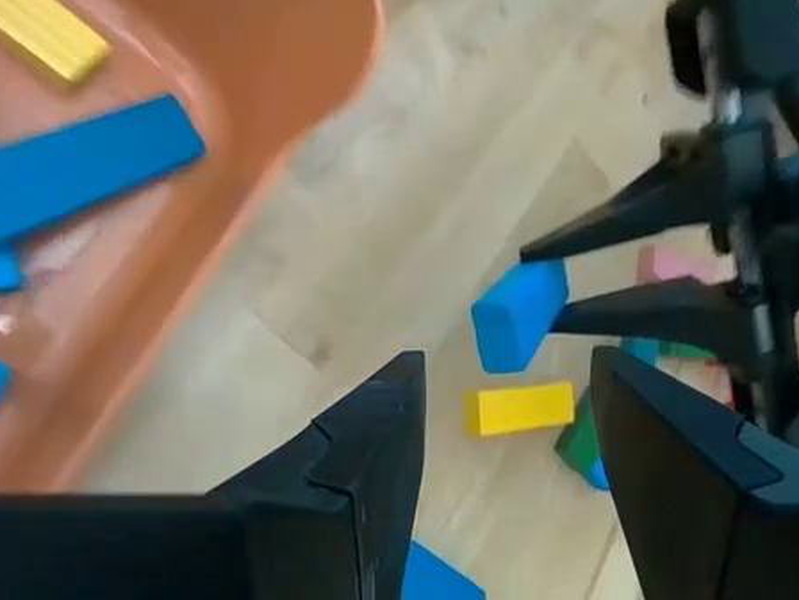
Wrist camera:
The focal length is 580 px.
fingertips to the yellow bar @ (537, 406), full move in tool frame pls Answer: right: 4.0 cm; down: 13.1 cm; forward: 20.4 cm
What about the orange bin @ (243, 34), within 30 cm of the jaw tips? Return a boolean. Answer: true
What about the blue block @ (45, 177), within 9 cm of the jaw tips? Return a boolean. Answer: false
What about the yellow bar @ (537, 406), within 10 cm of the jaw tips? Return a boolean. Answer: false
